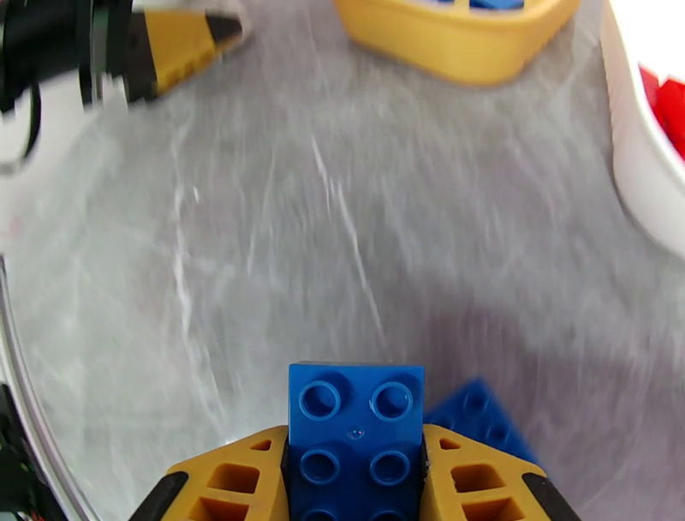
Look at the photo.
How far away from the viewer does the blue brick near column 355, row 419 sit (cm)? 7.5 centimetres from the camera.
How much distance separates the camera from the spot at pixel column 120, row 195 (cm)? The depth is 22.9 centimetres.
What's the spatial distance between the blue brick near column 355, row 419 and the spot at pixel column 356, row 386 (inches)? Straight line: 0.3 inches.
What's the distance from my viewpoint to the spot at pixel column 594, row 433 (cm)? Looks like 12.3 centimetres.
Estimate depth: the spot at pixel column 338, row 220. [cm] Roughly 18.4 centimetres from the viewpoint.
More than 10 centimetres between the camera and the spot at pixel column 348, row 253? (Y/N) Y.
